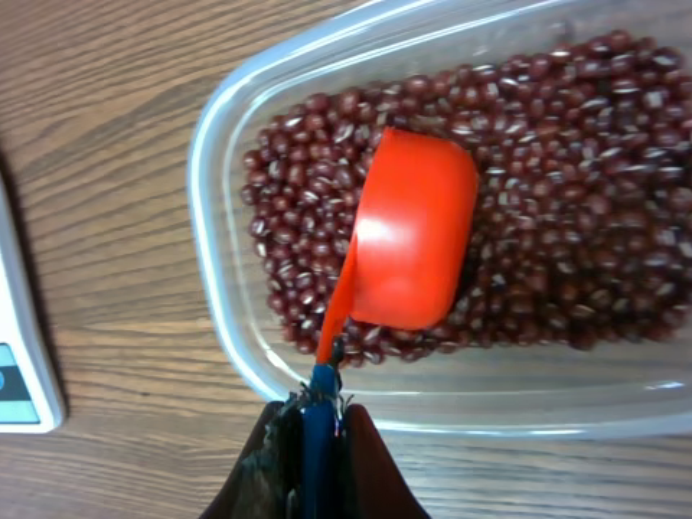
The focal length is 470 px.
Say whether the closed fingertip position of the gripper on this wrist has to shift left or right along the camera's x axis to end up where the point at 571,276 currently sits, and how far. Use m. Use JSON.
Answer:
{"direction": "right", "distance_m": 0.074}

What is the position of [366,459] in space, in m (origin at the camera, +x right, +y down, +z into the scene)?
(0.003, 0.029, 0.069)

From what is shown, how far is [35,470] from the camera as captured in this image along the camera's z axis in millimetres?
311

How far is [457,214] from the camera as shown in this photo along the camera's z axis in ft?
0.452

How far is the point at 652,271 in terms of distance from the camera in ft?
0.452

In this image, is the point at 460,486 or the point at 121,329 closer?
the point at 460,486

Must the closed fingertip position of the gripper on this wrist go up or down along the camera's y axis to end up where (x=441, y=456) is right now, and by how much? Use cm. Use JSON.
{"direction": "down", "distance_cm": 5.4}

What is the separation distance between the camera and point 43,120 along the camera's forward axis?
10.23 inches

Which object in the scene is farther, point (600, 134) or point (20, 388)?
point (20, 388)

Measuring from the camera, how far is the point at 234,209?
0.153m

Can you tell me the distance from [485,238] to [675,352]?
87 mm

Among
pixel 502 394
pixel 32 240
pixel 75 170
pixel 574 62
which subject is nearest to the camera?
pixel 574 62

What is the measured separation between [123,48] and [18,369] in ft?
0.643

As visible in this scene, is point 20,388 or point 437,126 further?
point 20,388

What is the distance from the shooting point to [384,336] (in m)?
0.164

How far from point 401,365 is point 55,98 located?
0.236 meters

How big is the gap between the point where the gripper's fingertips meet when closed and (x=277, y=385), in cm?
5.9

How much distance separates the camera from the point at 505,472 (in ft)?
0.662

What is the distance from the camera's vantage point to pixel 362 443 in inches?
2.92

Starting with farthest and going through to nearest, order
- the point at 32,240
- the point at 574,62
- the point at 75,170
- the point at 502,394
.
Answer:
the point at 32,240 > the point at 75,170 > the point at 502,394 > the point at 574,62

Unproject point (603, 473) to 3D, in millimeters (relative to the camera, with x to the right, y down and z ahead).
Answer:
(102, 85, 189)

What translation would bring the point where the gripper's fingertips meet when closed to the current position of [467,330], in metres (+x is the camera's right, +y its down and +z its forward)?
(0.044, -0.010, 0.065)

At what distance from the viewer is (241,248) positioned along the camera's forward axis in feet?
0.512

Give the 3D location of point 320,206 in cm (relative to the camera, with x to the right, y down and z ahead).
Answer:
(-0.9, -1.8, 15.7)

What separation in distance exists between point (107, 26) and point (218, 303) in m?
0.180

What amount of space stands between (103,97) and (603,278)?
0.813 ft

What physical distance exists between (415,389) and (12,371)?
0.789ft
